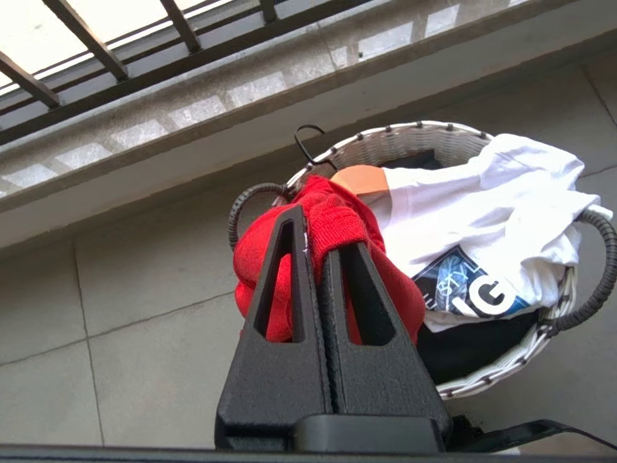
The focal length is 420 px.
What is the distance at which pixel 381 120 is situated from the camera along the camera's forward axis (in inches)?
35.45

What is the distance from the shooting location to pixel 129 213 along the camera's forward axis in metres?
0.955

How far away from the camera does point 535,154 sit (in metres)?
0.514

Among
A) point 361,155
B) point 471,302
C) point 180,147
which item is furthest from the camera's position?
point 180,147

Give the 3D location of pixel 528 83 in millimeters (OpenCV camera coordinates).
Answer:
(467, -316, 929)

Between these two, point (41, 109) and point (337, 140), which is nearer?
point (41, 109)

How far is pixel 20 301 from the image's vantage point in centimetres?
97.7

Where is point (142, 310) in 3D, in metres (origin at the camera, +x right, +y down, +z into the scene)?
(-0.383, 0.183, 0.925)

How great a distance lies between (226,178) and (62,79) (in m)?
0.376

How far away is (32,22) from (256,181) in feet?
1.672

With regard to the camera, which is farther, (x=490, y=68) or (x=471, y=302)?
(x=490, y=68)

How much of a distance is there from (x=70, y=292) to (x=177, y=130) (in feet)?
1.800

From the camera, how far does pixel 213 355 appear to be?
87.9cm

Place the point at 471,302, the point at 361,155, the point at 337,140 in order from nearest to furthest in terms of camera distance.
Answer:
the point at 471,302, the point at 361,155, the point at 337,140

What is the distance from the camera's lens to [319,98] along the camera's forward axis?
745 millimetres

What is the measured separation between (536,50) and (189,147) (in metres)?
0.689

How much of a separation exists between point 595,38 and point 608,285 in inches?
26.13

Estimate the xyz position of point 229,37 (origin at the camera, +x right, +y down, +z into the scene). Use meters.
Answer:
(-0.126, -0.306, 0.651)

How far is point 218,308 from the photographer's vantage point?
35.52 inches

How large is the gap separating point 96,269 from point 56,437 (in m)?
0.389

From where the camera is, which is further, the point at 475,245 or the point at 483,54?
the point at 483,54

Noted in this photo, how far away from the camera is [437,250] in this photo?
1.687ft

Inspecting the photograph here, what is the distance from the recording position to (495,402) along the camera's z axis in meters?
0.791
